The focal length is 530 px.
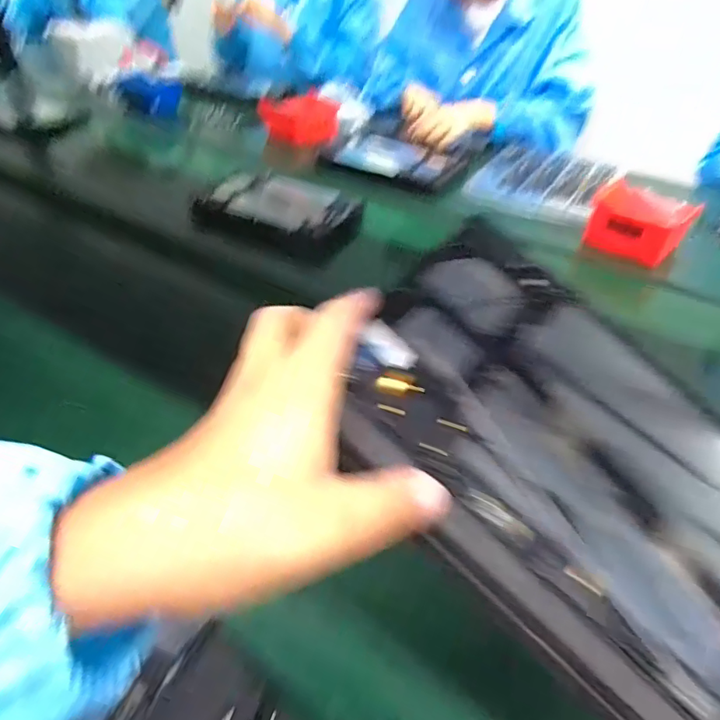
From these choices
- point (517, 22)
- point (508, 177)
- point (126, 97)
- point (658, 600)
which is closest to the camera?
point (658, 600)

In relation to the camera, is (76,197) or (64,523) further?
(76,197)

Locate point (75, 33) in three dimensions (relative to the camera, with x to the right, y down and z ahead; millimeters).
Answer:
(-718, -824, 1308)

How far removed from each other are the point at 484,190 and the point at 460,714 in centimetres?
78.9

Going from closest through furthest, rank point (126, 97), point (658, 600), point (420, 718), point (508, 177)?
1. point (658, 600)
2. point (420, 718)
3. point (508, 177)
4. point (126, 97)

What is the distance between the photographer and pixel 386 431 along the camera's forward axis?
20.7cm

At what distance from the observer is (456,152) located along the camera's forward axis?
3.293 feet

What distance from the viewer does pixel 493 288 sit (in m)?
0.266

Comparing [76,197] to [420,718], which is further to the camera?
[76,197]

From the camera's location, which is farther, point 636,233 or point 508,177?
point 508,177

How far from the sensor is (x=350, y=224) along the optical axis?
0.808m

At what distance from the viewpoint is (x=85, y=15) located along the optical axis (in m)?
1.377

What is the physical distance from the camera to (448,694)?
1.128 feet

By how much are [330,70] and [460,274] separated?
4.055 feet

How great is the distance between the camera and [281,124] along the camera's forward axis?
3.417 feet

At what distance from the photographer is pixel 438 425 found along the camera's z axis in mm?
214

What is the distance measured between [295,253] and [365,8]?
857 mm

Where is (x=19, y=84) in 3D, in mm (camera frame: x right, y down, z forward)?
(-835, -677, 1271)

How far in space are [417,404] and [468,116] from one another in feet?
3.201

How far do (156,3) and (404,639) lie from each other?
1.925 m

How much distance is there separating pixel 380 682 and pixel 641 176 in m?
1.062

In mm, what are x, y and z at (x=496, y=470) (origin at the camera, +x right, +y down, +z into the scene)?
(54, 44, 211)

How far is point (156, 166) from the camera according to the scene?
162.8cm
